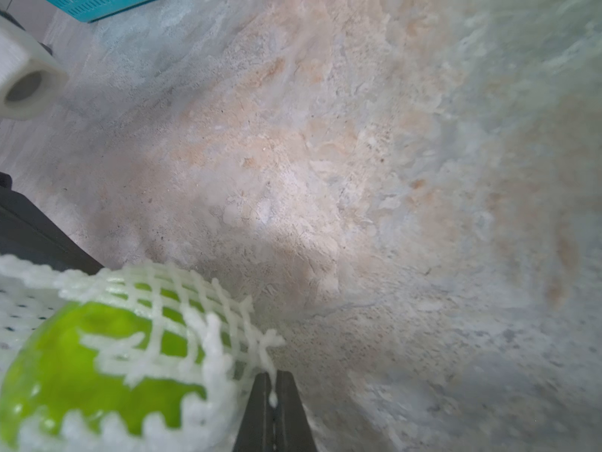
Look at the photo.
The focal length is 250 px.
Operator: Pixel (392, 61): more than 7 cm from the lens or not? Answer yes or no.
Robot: yes
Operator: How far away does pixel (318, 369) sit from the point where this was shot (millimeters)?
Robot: Approximately 110 mm.
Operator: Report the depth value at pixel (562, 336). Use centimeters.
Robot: Depth: 8.9 cm.
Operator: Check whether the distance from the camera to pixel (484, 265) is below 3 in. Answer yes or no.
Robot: no
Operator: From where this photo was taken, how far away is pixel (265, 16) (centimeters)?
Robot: It's roughly 18.9 cm from the lens.
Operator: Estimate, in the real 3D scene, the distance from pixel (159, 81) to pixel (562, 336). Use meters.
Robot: Straight line: 0.295 m.
